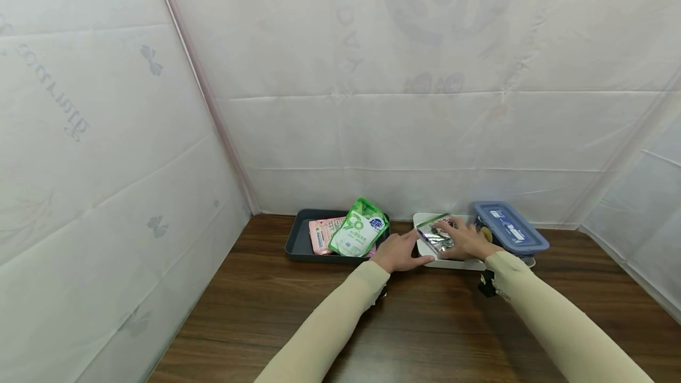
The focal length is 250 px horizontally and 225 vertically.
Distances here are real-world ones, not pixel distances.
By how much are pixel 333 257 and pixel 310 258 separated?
58mm

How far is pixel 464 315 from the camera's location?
0.519 metres

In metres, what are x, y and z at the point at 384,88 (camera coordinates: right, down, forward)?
(0.072, -0.228, 0.500)

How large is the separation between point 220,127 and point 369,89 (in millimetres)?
358

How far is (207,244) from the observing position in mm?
569

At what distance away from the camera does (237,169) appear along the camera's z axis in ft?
2.228

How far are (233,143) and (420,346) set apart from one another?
62.8 cm

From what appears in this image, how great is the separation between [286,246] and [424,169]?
41.6cm

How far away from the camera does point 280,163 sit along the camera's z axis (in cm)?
64.1

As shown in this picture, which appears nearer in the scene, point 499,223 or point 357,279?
point 357,279

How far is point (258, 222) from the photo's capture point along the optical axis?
29.80 inches

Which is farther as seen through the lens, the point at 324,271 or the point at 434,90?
the point at 324,271

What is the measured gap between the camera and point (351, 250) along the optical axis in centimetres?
61.8

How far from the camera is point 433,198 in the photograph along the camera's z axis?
701 mm

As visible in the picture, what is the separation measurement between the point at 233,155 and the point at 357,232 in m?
0.384

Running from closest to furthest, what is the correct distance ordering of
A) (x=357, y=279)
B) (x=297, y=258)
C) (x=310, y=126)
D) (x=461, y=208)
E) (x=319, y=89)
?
(x=357, y=279) → (x=319, y=89) → (x=310, y=126) → (x=297, y=258) → (x=461, y=208)

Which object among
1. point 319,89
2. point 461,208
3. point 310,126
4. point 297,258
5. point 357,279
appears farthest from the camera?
point 461,208

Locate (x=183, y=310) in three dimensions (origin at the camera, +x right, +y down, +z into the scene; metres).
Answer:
(-0.336, 0.271, 0.510)

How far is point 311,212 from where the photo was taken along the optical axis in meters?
0.722

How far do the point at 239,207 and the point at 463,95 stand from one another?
63.5 cm

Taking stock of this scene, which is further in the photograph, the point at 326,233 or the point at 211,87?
the point at 326,233

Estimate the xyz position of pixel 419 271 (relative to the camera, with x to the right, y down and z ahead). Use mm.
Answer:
(178, 225, 629)

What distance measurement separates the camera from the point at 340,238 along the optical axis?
0.625 meters
